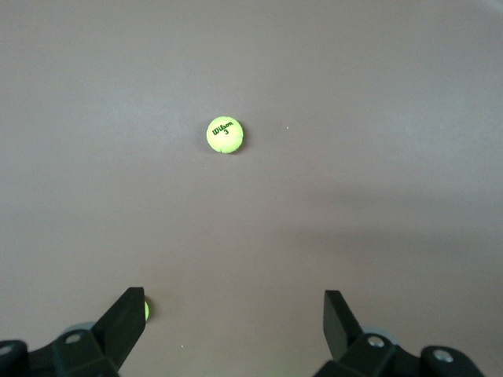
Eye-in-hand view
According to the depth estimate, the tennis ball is 55 cm from the camera.
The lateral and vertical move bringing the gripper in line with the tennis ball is 4 cm left and 13 cm up.
